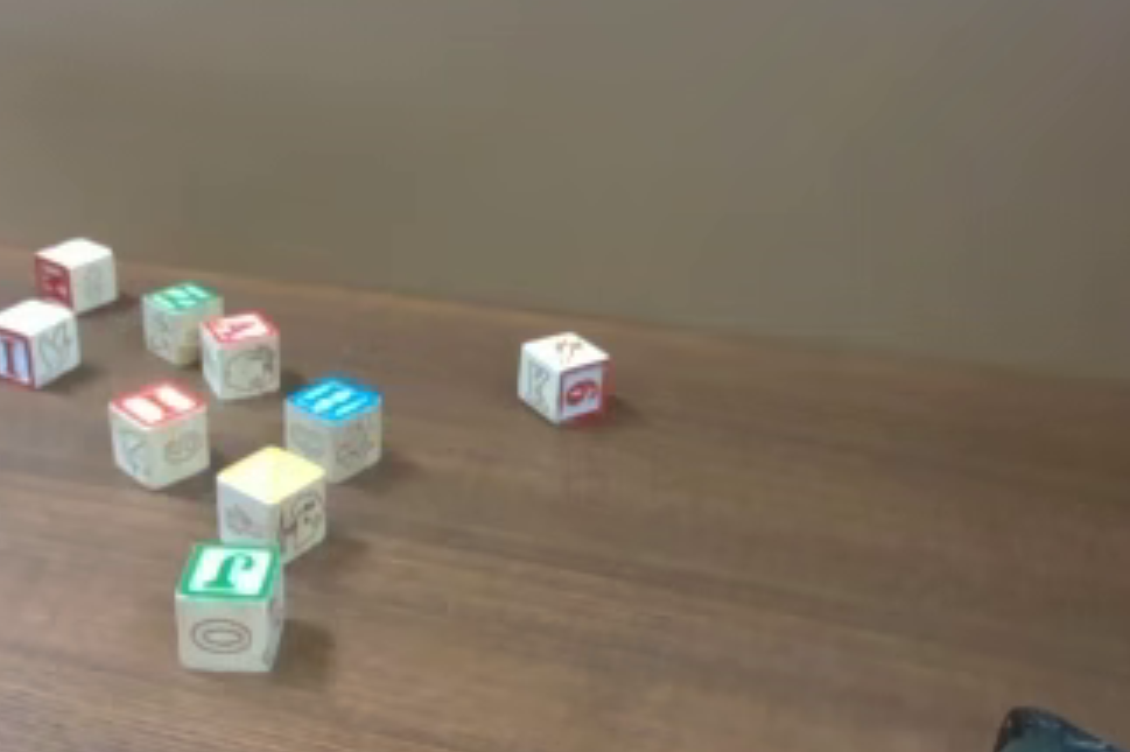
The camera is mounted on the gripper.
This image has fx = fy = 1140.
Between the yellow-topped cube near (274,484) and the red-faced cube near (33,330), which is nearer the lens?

The yellow-topped cube

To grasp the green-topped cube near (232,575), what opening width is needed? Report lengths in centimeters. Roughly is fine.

3 centimeters

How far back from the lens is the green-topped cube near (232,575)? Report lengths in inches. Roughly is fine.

14 inches

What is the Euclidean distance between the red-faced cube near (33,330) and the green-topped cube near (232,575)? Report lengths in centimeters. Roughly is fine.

22 centimeters

